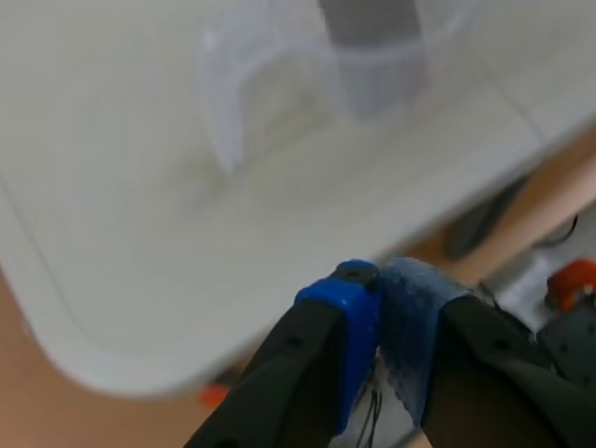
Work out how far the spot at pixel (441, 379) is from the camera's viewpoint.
~0.102 metres

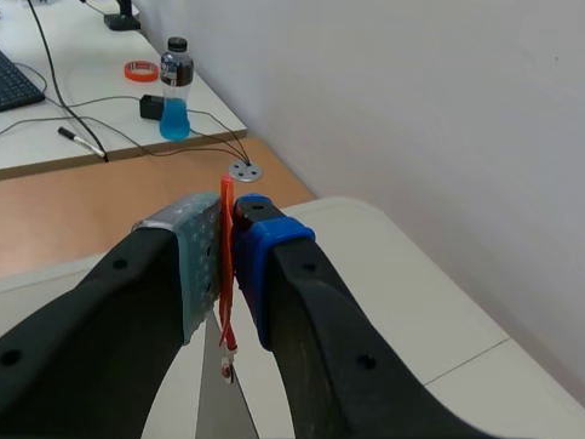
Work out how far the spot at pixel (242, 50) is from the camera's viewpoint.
~1.106 metres

